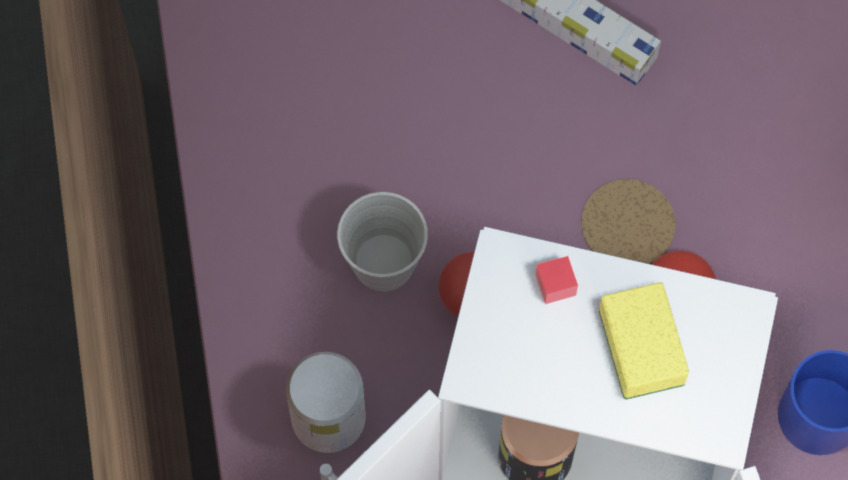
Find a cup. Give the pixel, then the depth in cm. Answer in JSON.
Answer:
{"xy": [382, 239], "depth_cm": 243.8}

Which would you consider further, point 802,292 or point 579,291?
point 802,292

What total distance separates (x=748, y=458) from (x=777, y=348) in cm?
12.0

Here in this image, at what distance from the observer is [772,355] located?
7.874ft

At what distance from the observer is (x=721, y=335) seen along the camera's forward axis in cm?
208.6

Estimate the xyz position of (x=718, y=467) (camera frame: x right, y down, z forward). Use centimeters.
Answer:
(28.4, 22.0, 229.4)

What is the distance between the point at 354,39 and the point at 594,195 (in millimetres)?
307

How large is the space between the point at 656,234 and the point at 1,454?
114.5cm

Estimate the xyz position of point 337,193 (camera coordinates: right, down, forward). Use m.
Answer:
(-0.090, -0.048, 2.459)

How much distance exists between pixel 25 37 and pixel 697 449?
164.6 centimetres

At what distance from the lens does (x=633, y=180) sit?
2.460m

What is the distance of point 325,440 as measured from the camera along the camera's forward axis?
2.315 m

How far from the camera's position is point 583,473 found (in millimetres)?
2353

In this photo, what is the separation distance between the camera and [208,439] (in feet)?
10.511

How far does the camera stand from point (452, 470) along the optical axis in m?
2.354

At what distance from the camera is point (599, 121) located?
248.7 cm

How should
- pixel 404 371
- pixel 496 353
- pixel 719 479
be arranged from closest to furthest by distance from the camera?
pixel 496 353 < pixel 719 479 < pixel 404 371
